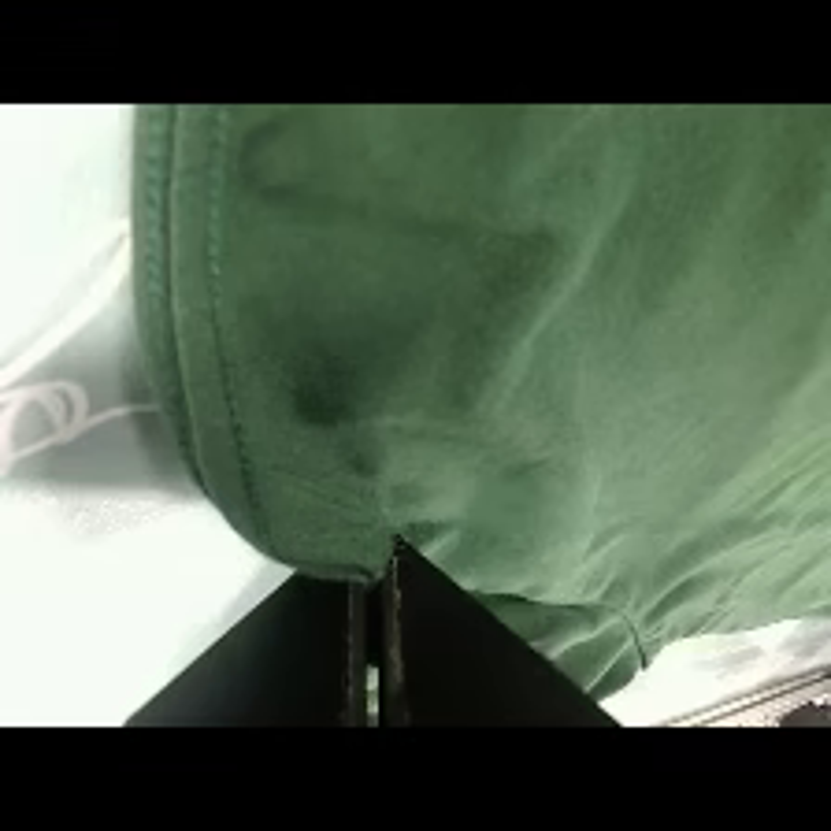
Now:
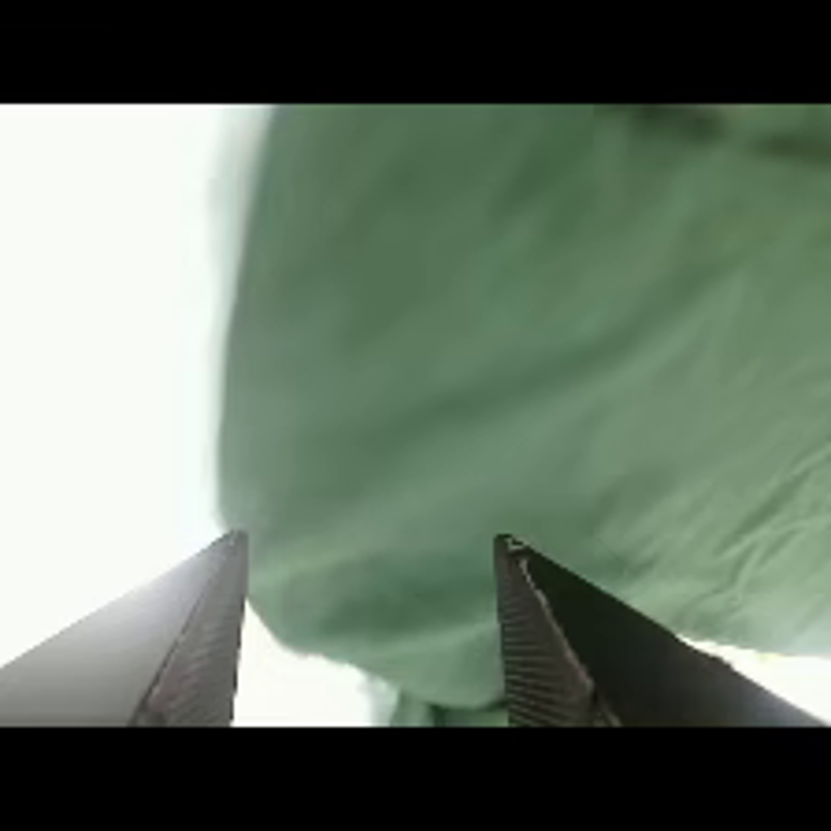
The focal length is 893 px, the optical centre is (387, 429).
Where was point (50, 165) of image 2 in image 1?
out of view
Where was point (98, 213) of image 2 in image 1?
out of view
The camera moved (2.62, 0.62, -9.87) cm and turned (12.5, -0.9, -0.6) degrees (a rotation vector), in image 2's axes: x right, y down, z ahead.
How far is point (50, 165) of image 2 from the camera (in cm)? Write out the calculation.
Match in image 1: out of view, so can't triangulate
Depth by eye: about 17.0 cm
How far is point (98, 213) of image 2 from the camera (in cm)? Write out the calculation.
Match in image 1: out of view, so can't triangulate
Depth by eye: about 17.9 cm
